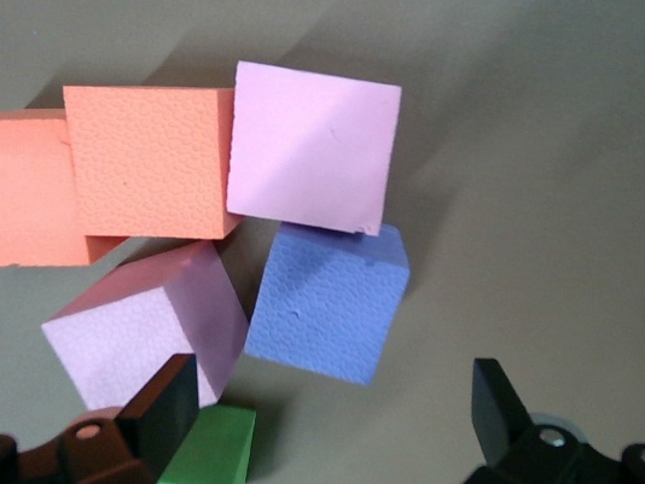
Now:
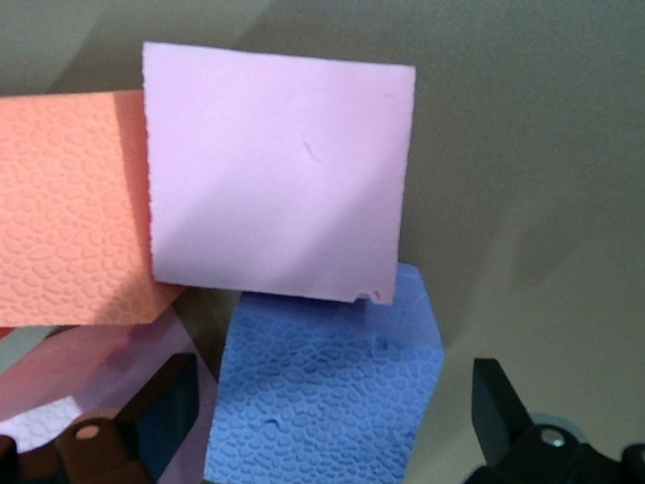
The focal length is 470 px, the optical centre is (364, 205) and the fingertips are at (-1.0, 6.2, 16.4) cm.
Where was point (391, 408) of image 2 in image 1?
[373, 307]
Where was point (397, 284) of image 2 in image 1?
[382, 227]
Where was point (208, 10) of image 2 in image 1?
[263, 34]
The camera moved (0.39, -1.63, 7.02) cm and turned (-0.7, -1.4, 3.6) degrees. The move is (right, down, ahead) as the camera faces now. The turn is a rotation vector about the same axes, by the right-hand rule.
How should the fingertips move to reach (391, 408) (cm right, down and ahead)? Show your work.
Match in image 1: (373, 307)
Lens distortion: small
Corrected for the turn = (373, 307) rotated by (0.7, 1.4, -3.6) degrees = (391, 300)
Disparity in y = 300 − 408 = -108 px
Pixels from centre = 300 − 205 = 95 px
Depth = (focal length × move down − pixels from centre × move ahead) ÷ disparity = (470 × (-1.63) − 95 × 7.02) ÷ (-108) = (-766.1 − 666.9) ÷ (-108) = -1433 ÷ (-108) = 13.3 cm
Right of the camera = (x − centre x) × depth ÷ focal length = (391 − 364) × 13.3 ÷ 470 = 0.8 cm
Down from the camera = (y − centre y) × depth ÷ focal length = (408 − 205) × 13.3 ÷ 470 = 5.7 cm
From the fingertips = (right, down, depth) − fingertips = (0.8, 5.7, 13.3) − (-1.0, 6.2, 16.4) = (1.8, -0.5, -3.1) cm
If I closed now, would that point be between the fingertips? maybe
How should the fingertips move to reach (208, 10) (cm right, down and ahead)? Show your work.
Match in image 1: (263, 34)
Lens distortion: small
Corrected for the turn = (263, 34) rotated by (0.7, 1.4, -3.6) degrees = (264, 35)
Disparity in x = 264 − 208 = 56 px
Pixels from centre = 264 − 364 = -100 px
Depth = (focal length × move right − pixels from centre × move ahead) ÷ disparity = (470 × 0.39 − (-100) × 7.02) ÷ 56 = (183.3 − (-702)) ÷ 56 = 885.3 ÷ 56 = 15.8 cm
Right of the camera = (x − centre x) × depth ÷ focal length = (208 − 364) × 15.8 ÷ 470 = -5.2 cm
Down from the camera = (y − centre y) × depth ÷ focal length = (10 − 205) × 15.8 ÷ 470 = -6.6 cm
From the fingertips = (right, down, depth) − fingertips = (-5.2, -6.6, 15.8) − (-1.0, 6.2, 16.4) = (-4.2, -12.8, -0.6) cm
If I closed now, would that point be between the fingertips? no
